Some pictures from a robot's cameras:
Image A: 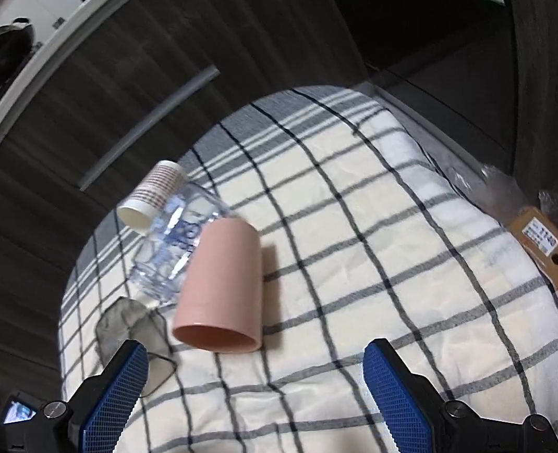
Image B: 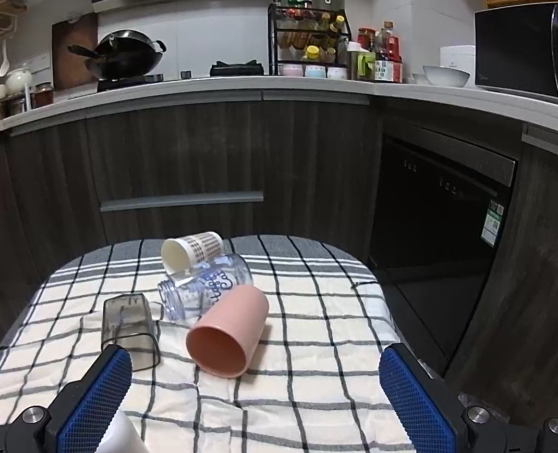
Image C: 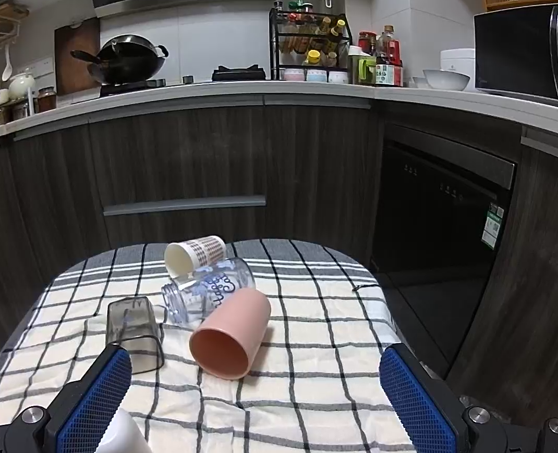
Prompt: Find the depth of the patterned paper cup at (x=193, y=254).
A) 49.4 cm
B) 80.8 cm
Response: A)

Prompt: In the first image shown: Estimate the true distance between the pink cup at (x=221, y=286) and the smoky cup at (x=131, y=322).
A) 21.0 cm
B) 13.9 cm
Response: B)

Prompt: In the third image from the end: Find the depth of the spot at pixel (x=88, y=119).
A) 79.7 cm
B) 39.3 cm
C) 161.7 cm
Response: A)

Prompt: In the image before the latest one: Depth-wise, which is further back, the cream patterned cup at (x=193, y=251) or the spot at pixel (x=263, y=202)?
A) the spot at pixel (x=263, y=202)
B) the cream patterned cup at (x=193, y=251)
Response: A)

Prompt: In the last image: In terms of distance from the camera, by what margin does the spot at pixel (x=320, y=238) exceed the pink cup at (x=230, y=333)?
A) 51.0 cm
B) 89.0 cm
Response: B)

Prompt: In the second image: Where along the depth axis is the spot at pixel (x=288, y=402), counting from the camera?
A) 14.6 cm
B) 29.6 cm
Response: B)

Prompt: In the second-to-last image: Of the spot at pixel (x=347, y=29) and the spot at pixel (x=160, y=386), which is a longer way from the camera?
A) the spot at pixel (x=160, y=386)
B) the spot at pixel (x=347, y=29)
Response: B)

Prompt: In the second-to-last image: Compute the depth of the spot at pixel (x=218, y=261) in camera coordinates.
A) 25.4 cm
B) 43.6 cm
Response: B)

